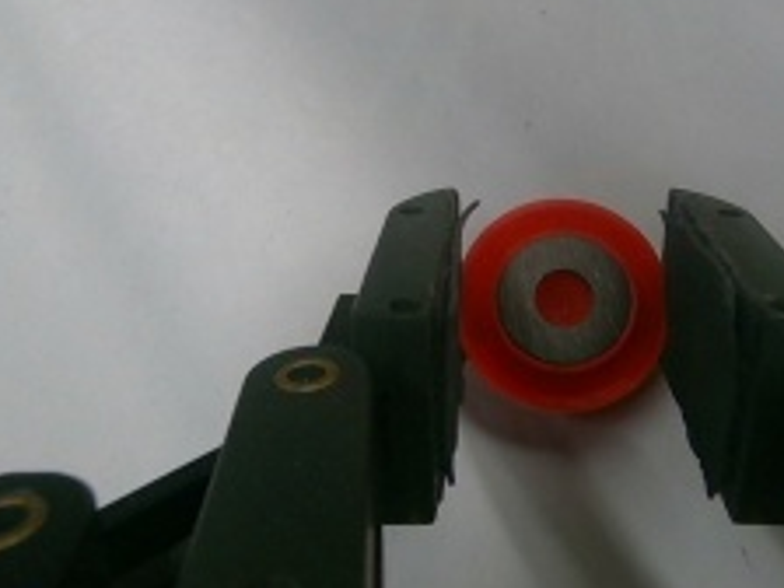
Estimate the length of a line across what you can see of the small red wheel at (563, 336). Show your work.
Actual span ~ 2.7 cm
Endpoints: (563, 201), (563, 414)
Apparent span = 414 - 201 = 213 px
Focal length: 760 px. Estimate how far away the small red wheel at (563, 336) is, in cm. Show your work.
Distance = focal length * actual span / apparent span = 760 * 2.7 / 213 = 9.6 cm
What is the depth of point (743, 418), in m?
0.07
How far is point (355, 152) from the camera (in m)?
0.13
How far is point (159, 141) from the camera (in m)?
0.13
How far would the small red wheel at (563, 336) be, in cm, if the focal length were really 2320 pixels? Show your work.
Distance = focal length * actual span / apparent span = 2320 * 2.7 / 213 = 29.4 cm
